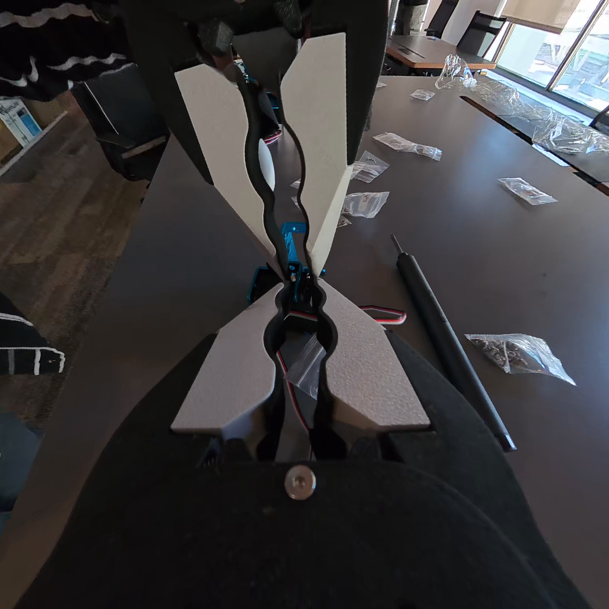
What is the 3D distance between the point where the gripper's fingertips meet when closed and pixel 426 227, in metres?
0.197

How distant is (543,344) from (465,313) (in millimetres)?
56

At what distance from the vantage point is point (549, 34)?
3.092m

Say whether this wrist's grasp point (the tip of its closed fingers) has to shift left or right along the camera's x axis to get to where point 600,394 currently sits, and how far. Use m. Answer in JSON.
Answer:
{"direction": "right", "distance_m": 0.204}

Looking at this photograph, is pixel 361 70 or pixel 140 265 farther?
pixel 140 265

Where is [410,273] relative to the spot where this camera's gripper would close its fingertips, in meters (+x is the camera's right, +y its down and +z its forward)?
(0.093, -0.013, 0.065)

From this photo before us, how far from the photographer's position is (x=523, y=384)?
0.579 feet

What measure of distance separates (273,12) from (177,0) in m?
0.032

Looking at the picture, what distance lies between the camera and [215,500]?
0.048m

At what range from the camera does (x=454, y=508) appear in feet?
0.153

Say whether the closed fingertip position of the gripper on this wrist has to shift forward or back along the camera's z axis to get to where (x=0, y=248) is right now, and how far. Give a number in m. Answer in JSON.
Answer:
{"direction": "forward", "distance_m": 1.540}

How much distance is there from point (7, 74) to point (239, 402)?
0.321 metres

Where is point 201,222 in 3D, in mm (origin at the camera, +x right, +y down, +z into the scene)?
(-108, -85, 266)

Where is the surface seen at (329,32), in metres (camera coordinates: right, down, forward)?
(0.009, -0.093, 0.087)

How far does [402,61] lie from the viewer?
2.211m

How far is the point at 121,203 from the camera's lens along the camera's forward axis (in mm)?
2032

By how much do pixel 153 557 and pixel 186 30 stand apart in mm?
148

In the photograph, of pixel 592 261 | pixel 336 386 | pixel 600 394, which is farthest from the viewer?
pixel 592 261

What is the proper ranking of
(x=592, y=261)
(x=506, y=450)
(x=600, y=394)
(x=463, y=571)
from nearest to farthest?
(x=463, y=571) < (x=506, y=450) < (x=600, y=394) < (x=592, y=261)

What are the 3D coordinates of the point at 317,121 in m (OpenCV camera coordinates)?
(0.005, -0.073, 0.102)

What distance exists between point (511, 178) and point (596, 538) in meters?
0.396

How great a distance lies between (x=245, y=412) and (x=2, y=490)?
88.0 cm

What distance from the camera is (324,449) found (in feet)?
0.482

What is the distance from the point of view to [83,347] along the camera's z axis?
17.8 centimetres

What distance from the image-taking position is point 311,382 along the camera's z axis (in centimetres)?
15.0

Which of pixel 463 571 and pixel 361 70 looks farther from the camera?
pixel 361 70
